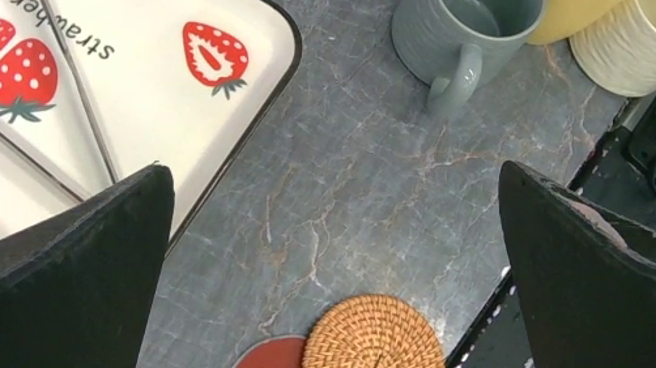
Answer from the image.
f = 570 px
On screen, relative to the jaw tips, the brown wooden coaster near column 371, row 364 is lower.
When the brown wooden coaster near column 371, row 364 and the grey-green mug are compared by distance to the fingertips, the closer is the brown wooden coaster.
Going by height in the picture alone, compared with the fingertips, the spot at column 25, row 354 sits lower.
